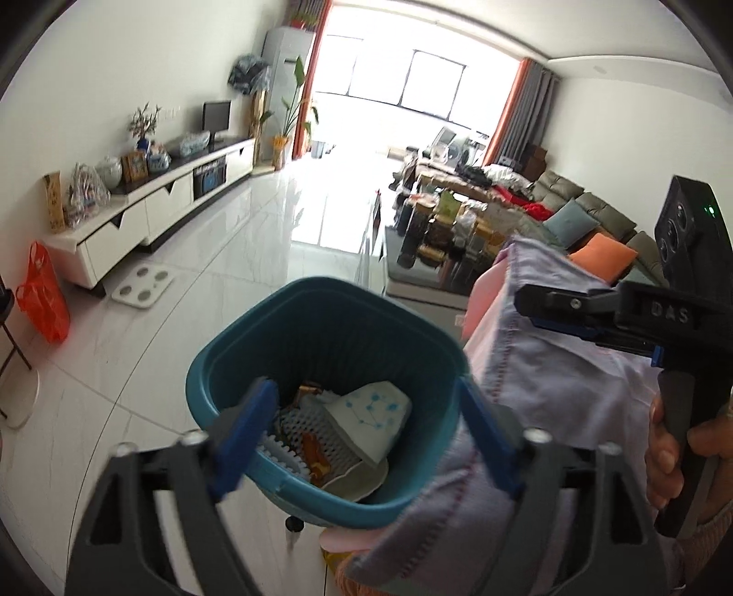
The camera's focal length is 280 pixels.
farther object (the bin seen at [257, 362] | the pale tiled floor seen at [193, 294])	the pale tiled floor
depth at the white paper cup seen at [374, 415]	27.2 centimetres
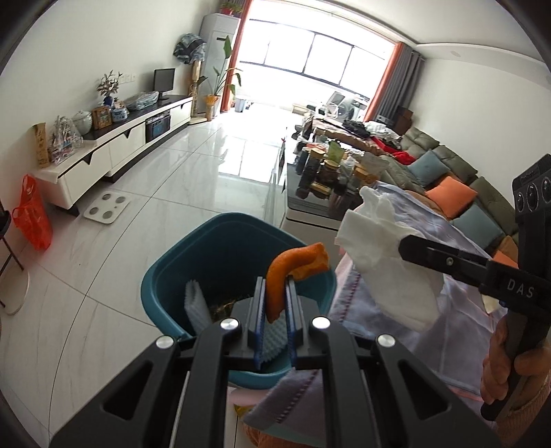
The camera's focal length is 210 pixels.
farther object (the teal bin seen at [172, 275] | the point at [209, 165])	the point at [209, 165]
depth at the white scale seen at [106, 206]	101.7 centimetres
